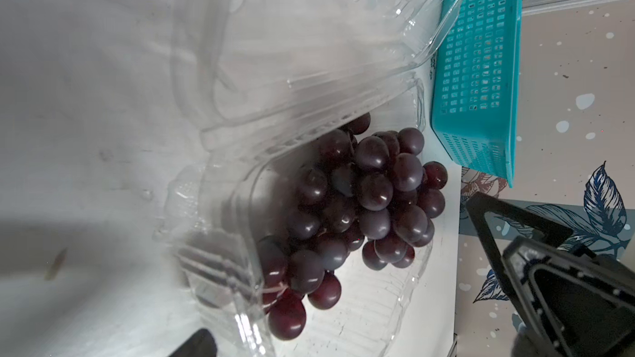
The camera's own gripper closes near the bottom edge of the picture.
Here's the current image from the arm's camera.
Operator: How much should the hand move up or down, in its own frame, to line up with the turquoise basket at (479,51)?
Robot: 33 mm up
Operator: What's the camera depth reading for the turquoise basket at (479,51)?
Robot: 409 mm
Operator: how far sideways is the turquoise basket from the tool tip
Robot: 158 mm right
